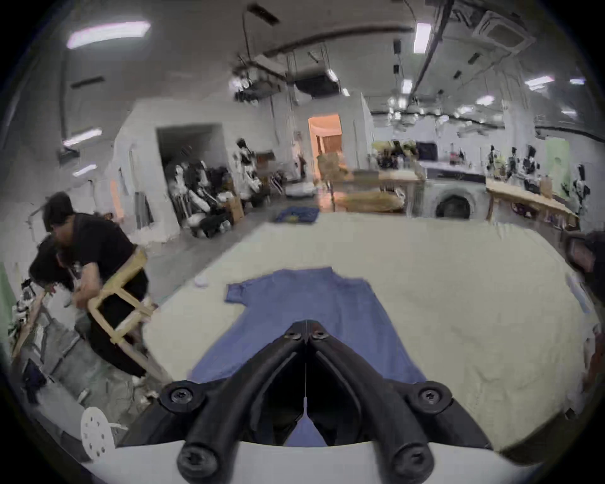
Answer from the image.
* **depth at the surface at x=255, y=108:** 4.65m
* **blue short-sleeved shirt (x, y):** x=305, y=314
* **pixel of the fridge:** Not found
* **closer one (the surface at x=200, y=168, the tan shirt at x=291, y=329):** Not in the image
